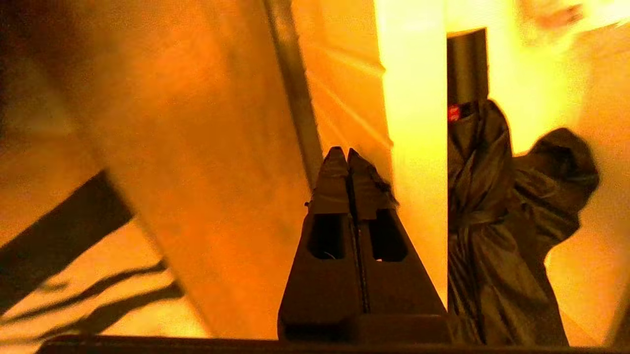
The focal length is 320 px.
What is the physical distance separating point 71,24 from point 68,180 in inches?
8.79

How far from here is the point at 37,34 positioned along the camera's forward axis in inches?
15.80

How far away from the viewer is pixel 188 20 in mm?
439

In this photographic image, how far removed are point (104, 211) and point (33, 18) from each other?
280mm

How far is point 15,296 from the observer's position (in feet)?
1.688

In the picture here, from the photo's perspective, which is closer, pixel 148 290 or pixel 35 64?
pixel 35 64

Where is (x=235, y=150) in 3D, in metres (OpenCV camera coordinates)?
(-0.134, -0.047, 0.527)

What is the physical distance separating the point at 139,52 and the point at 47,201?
270 mm

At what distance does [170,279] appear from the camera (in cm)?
59.4

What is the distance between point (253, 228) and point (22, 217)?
350 mm

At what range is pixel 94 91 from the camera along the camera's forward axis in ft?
1.453

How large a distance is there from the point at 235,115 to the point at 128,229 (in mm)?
268

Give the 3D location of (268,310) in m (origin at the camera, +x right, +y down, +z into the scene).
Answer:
(-0.102, 0.286, 0.685)

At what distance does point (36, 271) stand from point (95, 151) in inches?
9.11

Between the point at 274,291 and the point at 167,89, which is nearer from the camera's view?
the point at 167,89

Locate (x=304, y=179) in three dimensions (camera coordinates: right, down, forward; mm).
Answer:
(-20, 0, 581)

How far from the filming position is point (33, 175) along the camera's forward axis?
45.9 centimetres

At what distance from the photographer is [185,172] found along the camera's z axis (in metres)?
0.522

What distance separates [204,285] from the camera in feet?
2.035

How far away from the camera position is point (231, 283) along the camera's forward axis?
63.4cm
